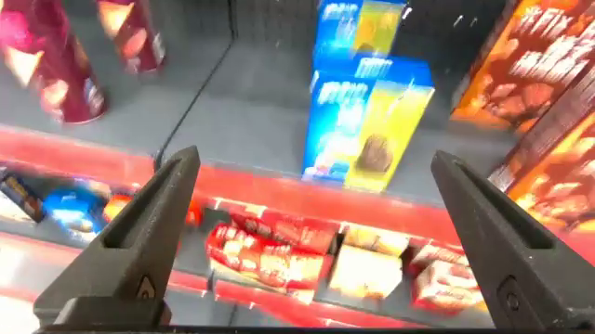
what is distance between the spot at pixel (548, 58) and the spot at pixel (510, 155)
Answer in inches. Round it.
The distance is about 5 in.
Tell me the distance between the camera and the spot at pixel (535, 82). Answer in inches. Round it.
About 13 in from the camera.
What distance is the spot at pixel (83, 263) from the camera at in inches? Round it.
Estimated at 3 in.
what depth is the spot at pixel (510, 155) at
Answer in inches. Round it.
Looks like 11 in.
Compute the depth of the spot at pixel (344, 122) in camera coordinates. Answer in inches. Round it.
I'd estimate 10 in.
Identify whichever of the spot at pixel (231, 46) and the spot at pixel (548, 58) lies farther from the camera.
The spot at pixel (231, 46) is more distant.
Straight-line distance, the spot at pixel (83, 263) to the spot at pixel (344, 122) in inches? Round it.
Best guess: 8 in.
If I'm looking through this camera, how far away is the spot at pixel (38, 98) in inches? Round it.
16 in or so.
